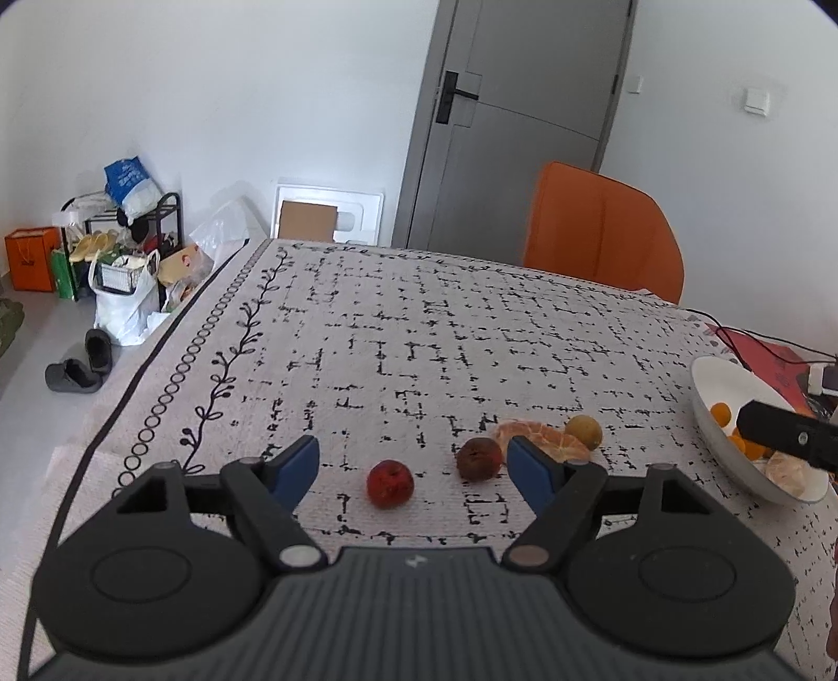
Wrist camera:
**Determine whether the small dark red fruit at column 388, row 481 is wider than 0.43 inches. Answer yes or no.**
Yes.

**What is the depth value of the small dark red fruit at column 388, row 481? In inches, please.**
About 7.2 inches.

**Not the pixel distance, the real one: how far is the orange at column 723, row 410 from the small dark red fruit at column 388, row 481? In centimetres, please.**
31.3 centimetres

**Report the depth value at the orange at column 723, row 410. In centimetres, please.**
Estimated at 27.7 centimetres.

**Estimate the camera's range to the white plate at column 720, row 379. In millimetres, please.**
That's 325 millimetres.

